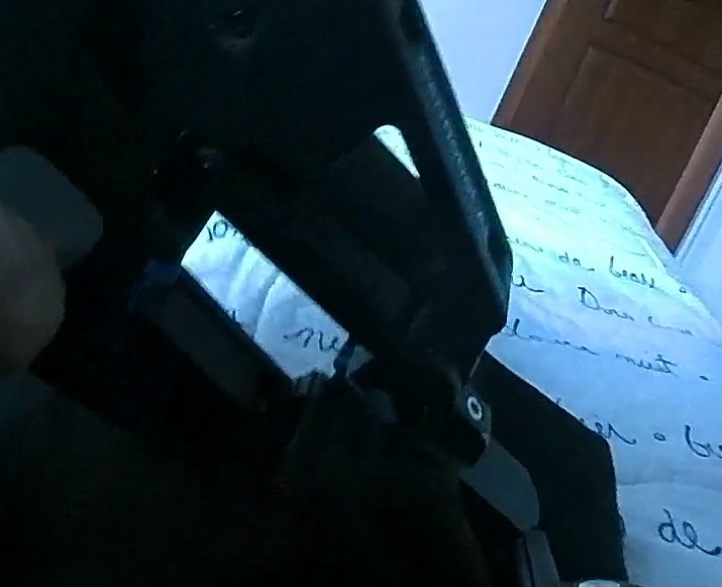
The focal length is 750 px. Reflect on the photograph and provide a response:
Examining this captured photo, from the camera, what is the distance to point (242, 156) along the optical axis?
0.384 ft

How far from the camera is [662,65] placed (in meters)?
2.310

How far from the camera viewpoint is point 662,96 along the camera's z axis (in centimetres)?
235.5

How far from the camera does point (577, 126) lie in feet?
7.910

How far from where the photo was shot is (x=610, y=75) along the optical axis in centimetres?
234.0

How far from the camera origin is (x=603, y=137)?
2.426m

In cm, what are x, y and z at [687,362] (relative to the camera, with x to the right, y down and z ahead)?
(17.2, 3.5, 37.2)

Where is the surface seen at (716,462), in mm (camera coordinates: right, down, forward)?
(148, 70, 286)

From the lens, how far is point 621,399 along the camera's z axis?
320mm

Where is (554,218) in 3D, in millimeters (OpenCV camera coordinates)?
(147, -59, 567)

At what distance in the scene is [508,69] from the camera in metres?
2.411

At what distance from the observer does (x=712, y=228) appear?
124.2 centimetres

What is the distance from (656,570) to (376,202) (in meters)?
0.165
